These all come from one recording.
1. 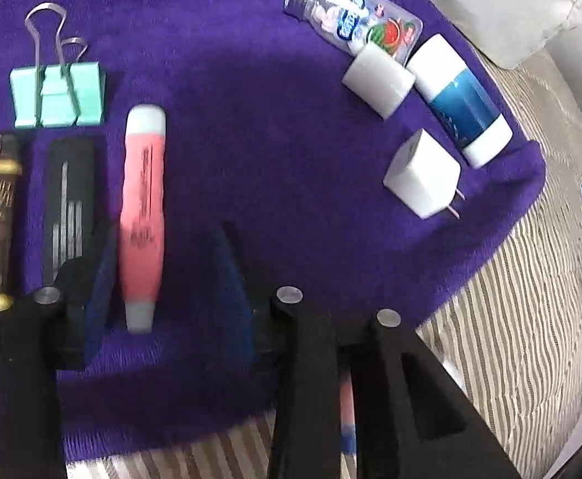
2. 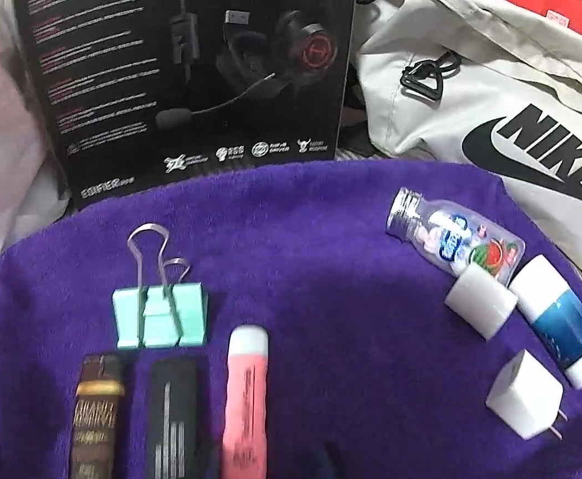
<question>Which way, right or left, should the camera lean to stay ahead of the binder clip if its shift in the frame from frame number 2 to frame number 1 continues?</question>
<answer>Left</answer>
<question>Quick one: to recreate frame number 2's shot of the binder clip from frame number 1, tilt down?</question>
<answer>No</answer>
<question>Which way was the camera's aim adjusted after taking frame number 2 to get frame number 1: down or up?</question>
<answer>Down</answer>
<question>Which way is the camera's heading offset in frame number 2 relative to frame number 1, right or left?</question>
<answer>Left</answer>
